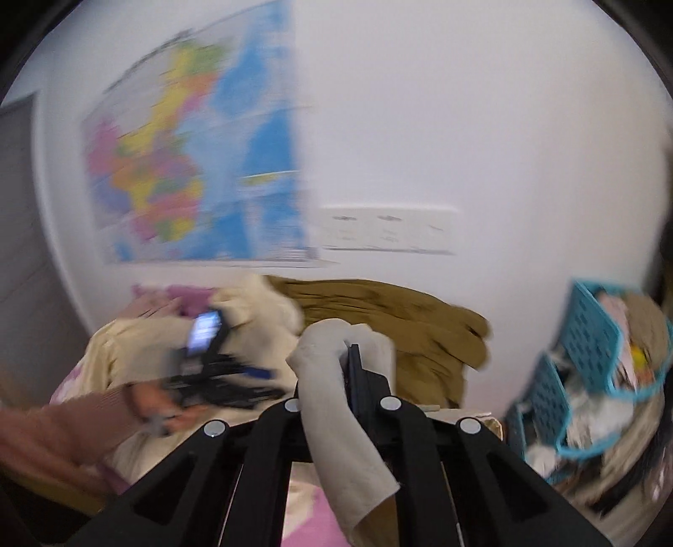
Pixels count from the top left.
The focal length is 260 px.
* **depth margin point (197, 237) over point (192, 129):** 16.2cm.
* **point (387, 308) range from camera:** 45.6cm.
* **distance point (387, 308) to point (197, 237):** 47.6cm.
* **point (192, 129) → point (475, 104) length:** 54.3cm.
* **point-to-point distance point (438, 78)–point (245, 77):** 33.9cm.
